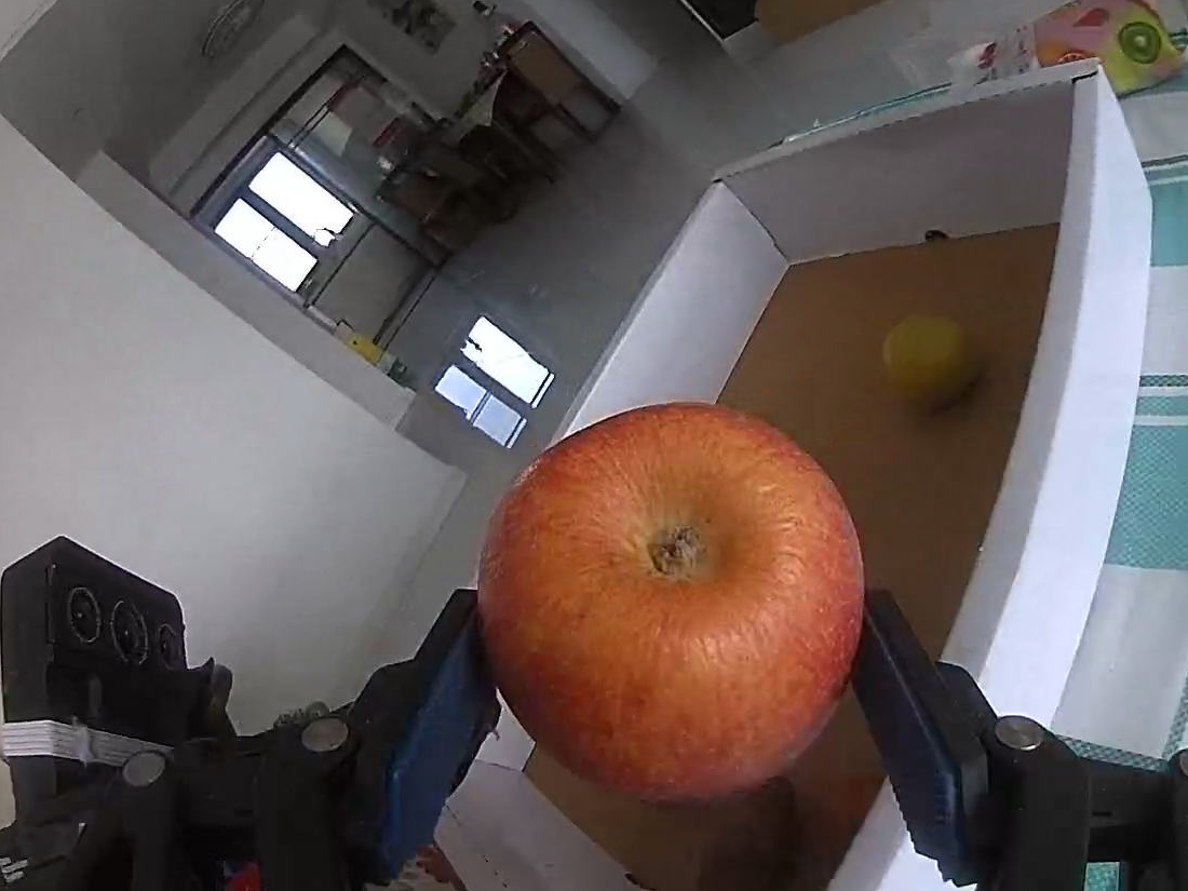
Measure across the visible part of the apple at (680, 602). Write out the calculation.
True span ≈ 5.4 cm
Edge pixels: (478, 602), (862, 602)
Span in pixels = 862 - 478 = 384 px
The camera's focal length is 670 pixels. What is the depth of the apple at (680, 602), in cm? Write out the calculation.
Distance from the camera = focal length × true span / span in pixels = 670 × 5.4 / 384 = 9.4 cm
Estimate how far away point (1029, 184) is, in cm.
33.4
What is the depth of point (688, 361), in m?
0.47
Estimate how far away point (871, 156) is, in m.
0.39
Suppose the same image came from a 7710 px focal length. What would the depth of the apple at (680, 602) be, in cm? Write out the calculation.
Distance from the camera = focal length × true span / span in pixels = 7710 × 5.4 / 384 = 108.4 cm
